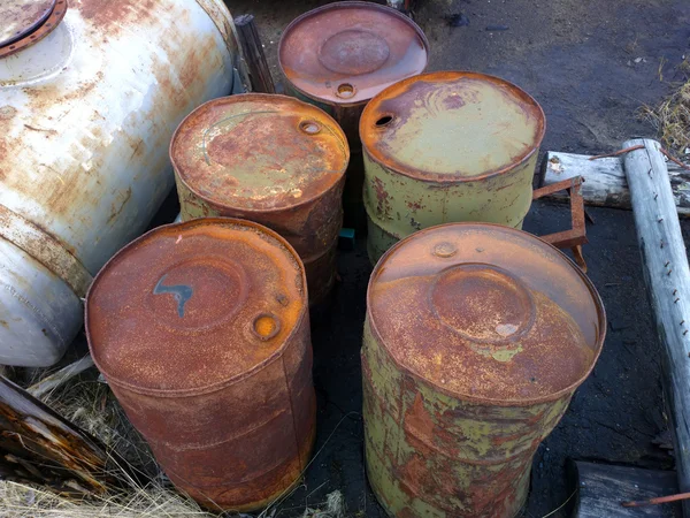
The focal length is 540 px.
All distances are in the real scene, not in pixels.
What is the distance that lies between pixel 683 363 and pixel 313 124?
94.6 inches

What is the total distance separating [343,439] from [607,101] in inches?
171

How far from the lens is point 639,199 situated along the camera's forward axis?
12.5 feet

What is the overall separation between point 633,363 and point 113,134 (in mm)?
3538

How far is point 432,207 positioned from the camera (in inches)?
106

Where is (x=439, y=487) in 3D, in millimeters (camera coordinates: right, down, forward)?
(418, 1007, 2383)

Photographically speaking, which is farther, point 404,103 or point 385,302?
point 404,103

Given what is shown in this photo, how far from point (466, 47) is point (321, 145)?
13.1 feet

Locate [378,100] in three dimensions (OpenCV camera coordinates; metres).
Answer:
(0.19, -0.89, 3.04)

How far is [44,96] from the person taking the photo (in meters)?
2.81

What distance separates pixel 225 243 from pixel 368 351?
80 cm

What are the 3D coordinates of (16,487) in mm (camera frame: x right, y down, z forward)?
(-1577, 1097, 2596)

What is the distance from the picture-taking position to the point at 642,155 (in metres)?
3.98

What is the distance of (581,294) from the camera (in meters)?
2.19

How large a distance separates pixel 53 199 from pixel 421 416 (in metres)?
2.06

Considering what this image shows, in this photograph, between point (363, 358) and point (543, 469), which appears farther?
point (543, 469)

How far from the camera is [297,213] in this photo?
2.60m

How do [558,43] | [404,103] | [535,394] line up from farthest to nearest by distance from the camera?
[558,43] → [404,103] → [535,394]

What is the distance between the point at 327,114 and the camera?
3.00m

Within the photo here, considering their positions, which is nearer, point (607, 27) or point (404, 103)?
point (404, 103)

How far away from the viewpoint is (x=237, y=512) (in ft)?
9.54

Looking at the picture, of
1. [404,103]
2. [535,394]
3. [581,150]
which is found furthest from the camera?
[581,150]

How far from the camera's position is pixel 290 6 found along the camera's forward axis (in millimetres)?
6590
